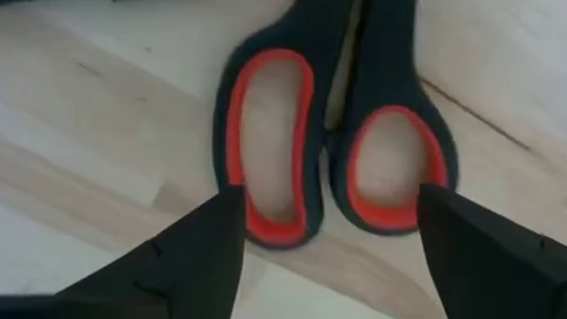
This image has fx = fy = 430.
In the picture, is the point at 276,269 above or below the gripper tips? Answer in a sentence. In the picture, the point at 276,269 is below the gripper tips.
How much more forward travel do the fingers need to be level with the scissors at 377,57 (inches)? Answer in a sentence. Along where the gripper points, the separation between its tips and the scissors at 377,57 is 0.6 inches.
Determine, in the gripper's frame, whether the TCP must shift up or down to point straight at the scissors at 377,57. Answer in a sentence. In the gripper's frame, pointing straight at the scissors at 377,57 requires the gripper to move up.
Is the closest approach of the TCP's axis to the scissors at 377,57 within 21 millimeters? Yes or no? No.
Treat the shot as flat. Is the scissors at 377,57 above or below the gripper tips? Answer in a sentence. The scissors at 377,57 appears above the gripper tips in the shot.
